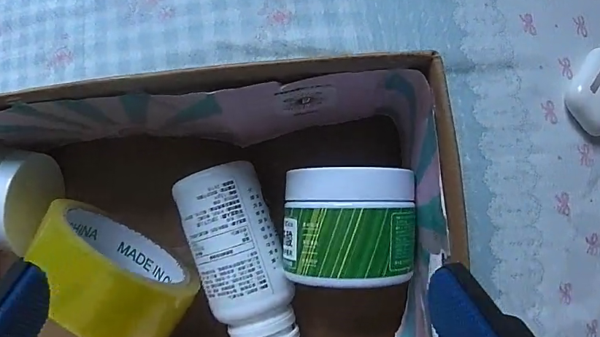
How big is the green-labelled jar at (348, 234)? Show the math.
Real size ≈ 5.6 cm
Edge pixels: (348, 167), (348, 287)
Apparent size = 287 - 167 = 120 px
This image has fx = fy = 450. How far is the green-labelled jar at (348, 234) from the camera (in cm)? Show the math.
Depth = focal length · real size / apparent size = 450 · 5.6 / 120 = 21.0 cm
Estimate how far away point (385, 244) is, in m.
0.195
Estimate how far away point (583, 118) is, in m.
0.226
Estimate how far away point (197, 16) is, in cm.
29.6
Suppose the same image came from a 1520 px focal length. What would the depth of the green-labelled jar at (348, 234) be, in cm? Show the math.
Depth = focal length · real size / apparent size = 1520 · 5.6 / 120 = 70.9 cm
